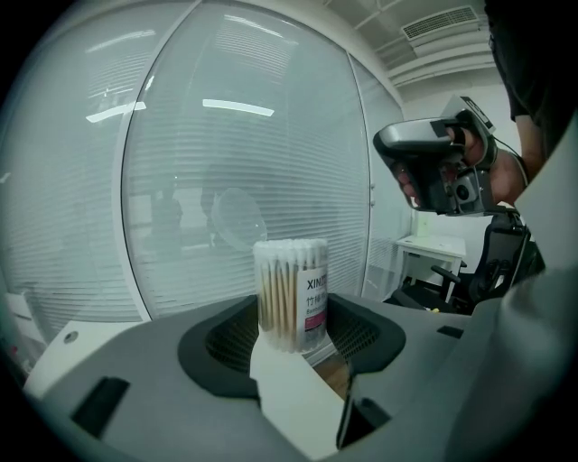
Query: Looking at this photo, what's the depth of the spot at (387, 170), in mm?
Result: 799 mm
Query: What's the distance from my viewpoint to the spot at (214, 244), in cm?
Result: 35.2 cm
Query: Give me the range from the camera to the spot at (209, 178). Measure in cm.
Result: 32.2 cm
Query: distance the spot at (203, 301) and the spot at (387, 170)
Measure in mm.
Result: 1238 mm
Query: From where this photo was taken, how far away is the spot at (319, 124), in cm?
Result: 47.6 cm
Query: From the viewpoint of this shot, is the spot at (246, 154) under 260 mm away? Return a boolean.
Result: false
